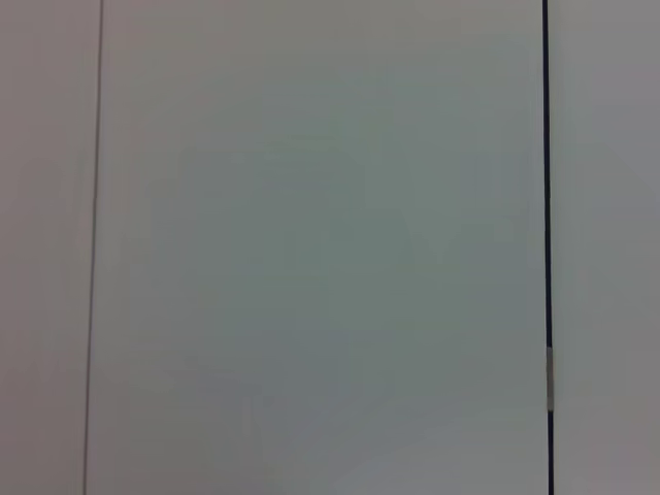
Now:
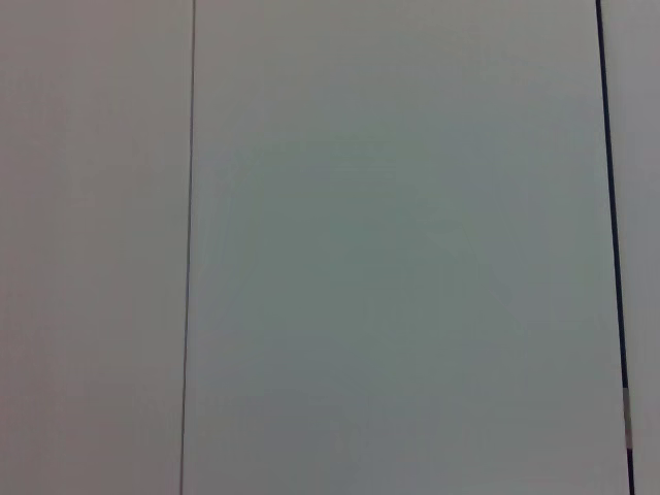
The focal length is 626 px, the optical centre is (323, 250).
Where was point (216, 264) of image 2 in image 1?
[125, 209]
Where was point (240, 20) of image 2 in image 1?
out of view
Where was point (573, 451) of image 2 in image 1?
[494, 411]
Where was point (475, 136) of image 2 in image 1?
[407, 74]
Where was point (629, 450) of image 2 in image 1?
[550, 411]
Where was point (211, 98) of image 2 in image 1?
[121, 22]
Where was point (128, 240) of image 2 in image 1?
[28, 180]
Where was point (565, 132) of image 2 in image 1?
[502, 72]
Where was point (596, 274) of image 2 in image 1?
[526, 227]
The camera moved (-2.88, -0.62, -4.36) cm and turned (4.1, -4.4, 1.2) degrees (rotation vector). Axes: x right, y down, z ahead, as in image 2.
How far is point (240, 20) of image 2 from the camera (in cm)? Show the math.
Same point in image 1: out of view, so can't triangulate
Depth: about 65.9 cm
